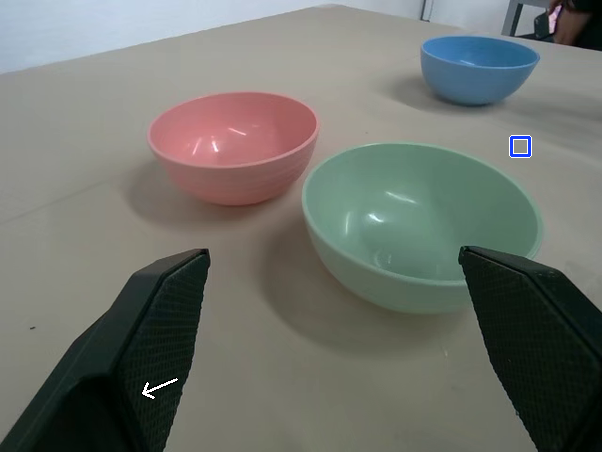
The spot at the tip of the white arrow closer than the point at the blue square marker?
yes

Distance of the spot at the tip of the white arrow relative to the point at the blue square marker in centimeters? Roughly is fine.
Best guess: 41 cm.

